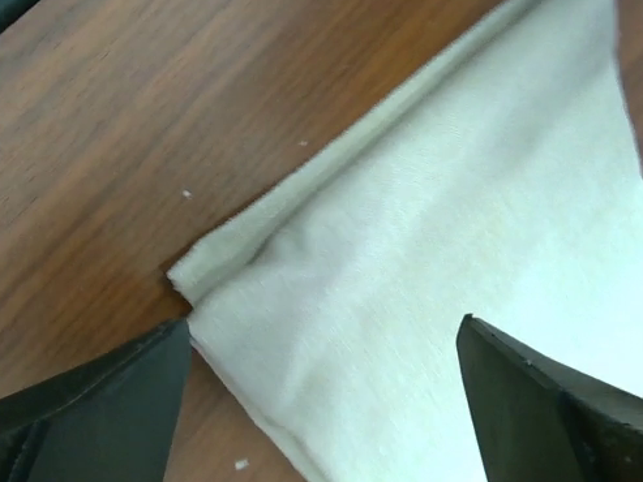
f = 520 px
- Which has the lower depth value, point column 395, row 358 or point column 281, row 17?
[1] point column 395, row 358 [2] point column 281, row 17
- 2
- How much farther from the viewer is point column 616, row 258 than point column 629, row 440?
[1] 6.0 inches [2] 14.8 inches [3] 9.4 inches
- 3
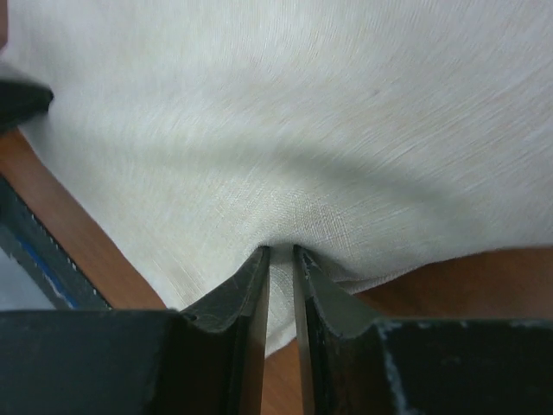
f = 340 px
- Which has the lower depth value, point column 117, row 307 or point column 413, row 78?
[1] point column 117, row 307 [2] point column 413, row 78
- 2
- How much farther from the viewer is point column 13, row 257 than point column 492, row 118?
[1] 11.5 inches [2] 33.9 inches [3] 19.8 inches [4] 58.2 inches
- 1
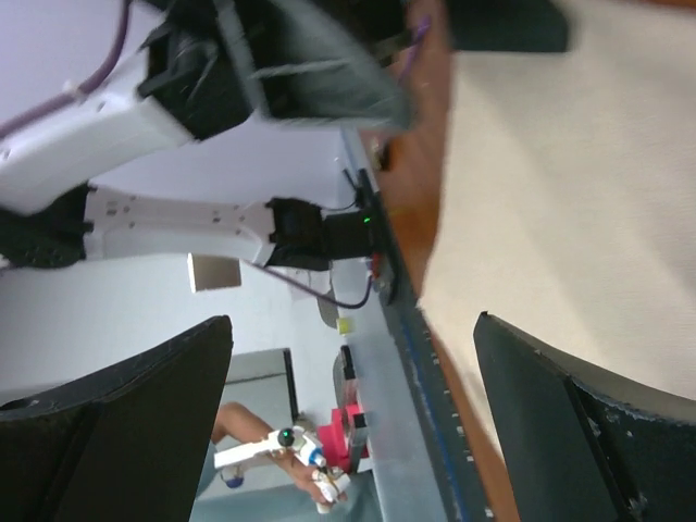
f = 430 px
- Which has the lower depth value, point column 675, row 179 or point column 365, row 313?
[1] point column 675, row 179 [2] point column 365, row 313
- 1
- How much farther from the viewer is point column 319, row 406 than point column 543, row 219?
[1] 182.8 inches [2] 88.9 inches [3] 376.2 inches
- 2
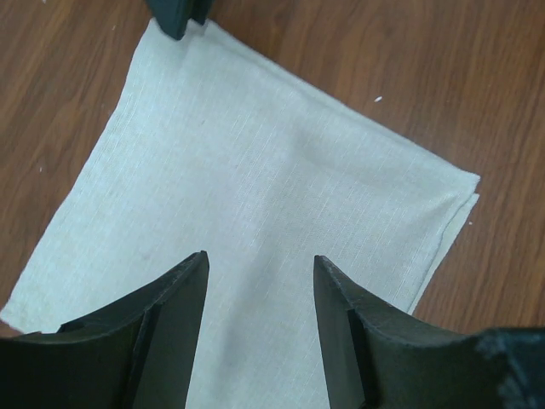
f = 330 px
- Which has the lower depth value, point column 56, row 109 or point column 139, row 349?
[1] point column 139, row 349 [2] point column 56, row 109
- 1
